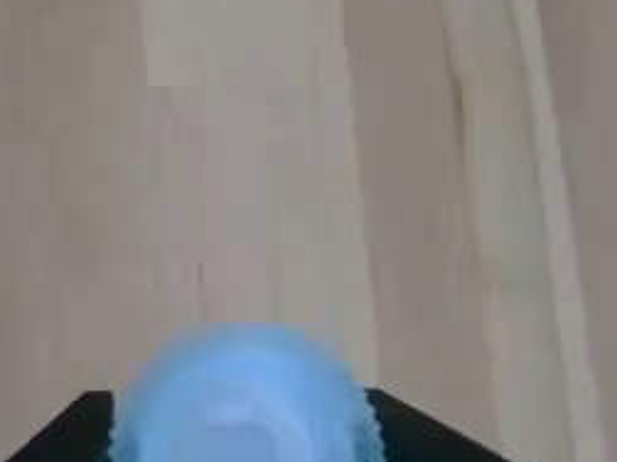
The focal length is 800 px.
As for the point at (79, 210) and the medicine bottle at pixel (239, 460), the farther away is the point at (79, 210).
In this image, the depth of the point at (11, 67) is roughly 0.348 m.
Of the point at (126, 35) and the point at (269, 423), the one farther from the camera is the point at (126, 35).
Comparing the point at (537, 335) with the point at (188, 360), the nearer to the camera is the point at (188, 360).
The range from the camera to the point at (165, 6) is 0.372 m.
Measured in 3D, the distance from the medicine bottle at pixel (239, 460) to the point at (188, 360) is 0.013 m.
